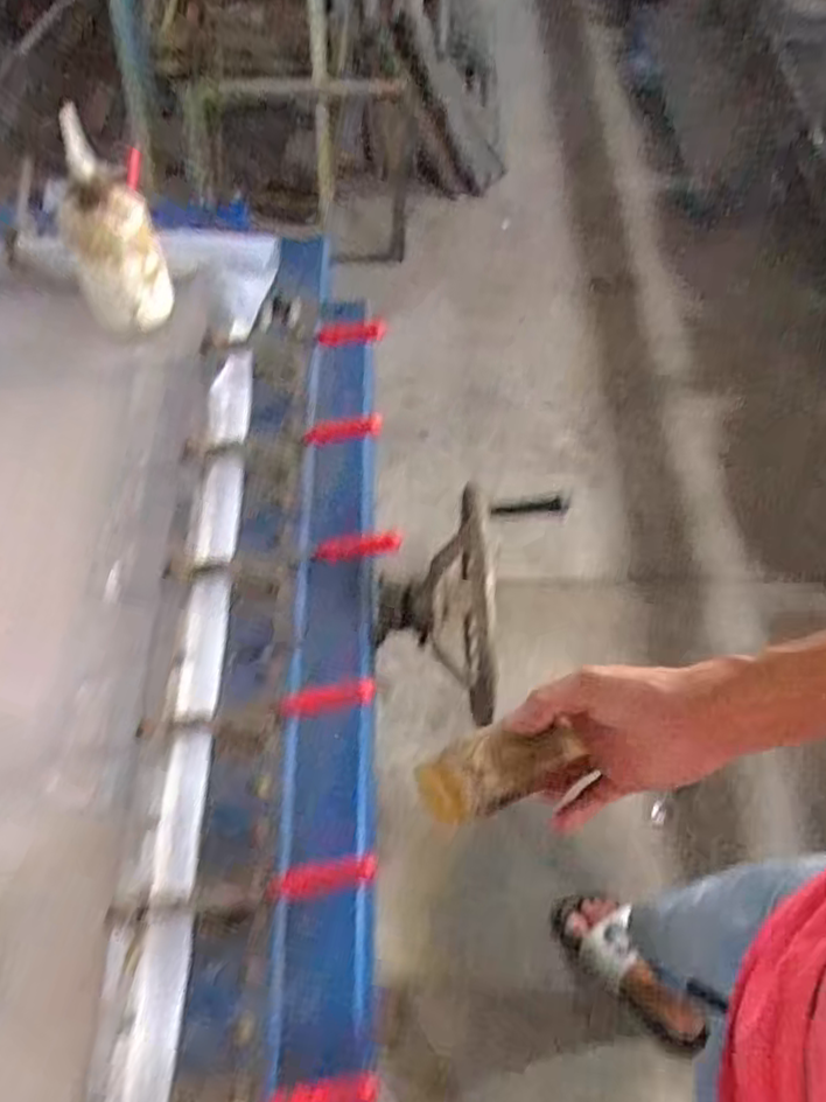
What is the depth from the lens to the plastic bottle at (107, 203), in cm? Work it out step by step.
Opposite edges: (66, 101), (147, 333)
Real size across the view ~ 28.4 cm
Size in pixels = sqrt((147 - 66)**2 + (333 - 101)**2) = 246 px
Focal length ~ 800 px
Distance = focal length * real size / size in pixels = 800 * 28.4 / 246 = 92.4 cm
